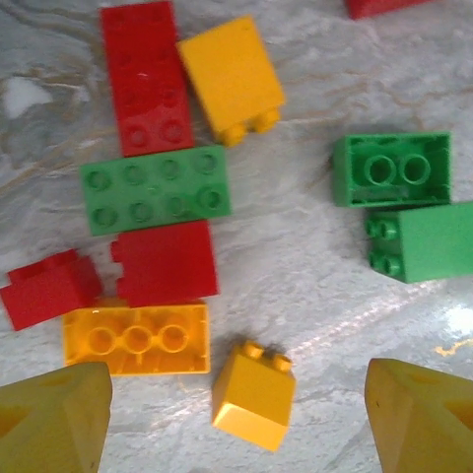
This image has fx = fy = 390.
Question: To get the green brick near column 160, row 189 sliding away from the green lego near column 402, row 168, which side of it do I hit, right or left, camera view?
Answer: right

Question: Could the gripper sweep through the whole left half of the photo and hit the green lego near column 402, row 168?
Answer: no

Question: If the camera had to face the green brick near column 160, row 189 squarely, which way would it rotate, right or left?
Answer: left

